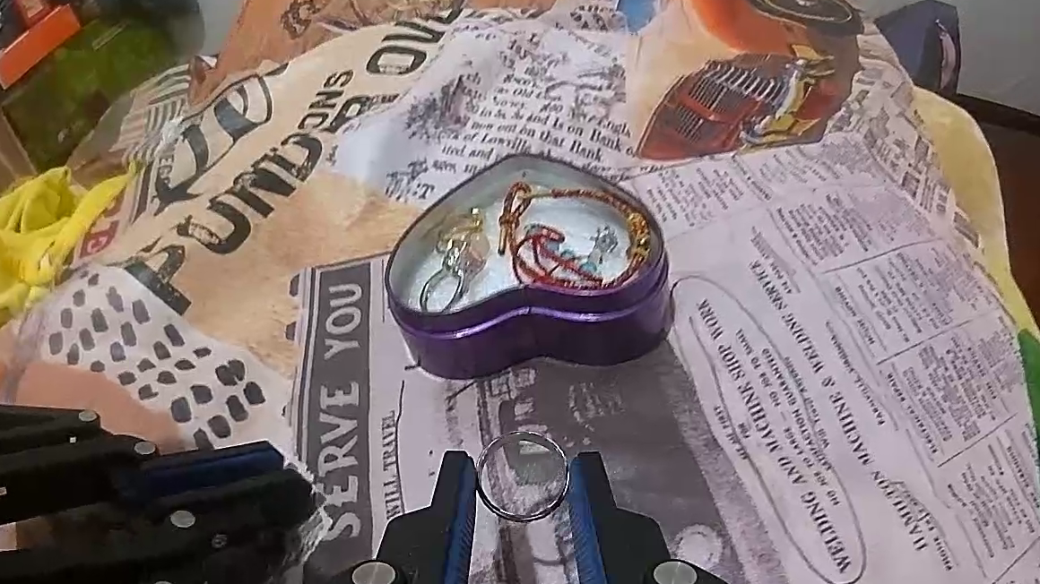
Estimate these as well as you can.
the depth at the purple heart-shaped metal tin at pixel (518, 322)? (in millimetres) 185mm
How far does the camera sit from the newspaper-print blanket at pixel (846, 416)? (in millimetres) 159mm
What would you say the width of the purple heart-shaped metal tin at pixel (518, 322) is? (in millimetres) 99mm
